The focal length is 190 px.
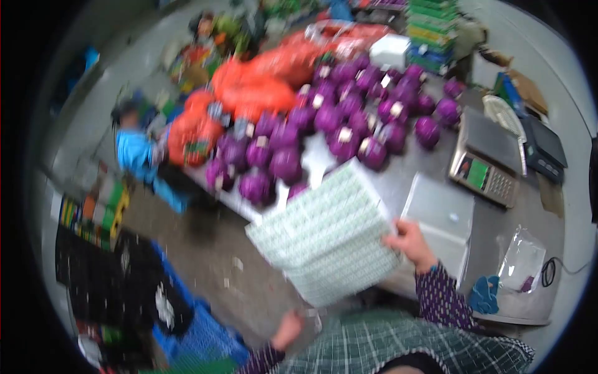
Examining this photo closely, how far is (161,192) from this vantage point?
1084 mm

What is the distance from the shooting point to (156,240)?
2033 millimetres

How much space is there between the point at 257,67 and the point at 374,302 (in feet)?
5.883

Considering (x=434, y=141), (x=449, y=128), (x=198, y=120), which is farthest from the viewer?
(x=198, y=120)

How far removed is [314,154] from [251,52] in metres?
1.422

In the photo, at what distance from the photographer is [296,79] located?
1.043 m

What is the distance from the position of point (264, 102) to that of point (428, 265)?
3.040ft

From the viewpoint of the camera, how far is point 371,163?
2.163 ft

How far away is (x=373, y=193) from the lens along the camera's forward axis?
0.682 meters

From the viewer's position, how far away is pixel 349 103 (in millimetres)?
786

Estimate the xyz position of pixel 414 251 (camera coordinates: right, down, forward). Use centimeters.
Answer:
(19.4, 13.6, 31.9)

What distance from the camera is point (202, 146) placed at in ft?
3.020

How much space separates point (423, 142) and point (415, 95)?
255 millimetres

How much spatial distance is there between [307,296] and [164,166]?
1.254 meters

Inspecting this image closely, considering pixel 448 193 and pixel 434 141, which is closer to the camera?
pixel 448 193

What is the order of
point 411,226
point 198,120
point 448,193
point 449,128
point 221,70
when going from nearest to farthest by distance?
point 411,226, point 448,193, point 449,128, point 198,120, point 221,70

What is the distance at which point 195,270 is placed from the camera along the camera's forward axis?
5.060 ft

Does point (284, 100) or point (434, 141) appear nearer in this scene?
point (434, 141)

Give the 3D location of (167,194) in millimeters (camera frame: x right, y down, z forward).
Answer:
(-1087, 97, 1096)

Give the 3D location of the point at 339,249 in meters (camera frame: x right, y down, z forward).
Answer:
(0.048, 0.134, 0.361)

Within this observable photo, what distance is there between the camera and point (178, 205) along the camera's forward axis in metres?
1.149

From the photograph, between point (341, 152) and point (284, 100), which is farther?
point (284, 100)

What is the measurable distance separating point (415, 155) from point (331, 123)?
368 mm
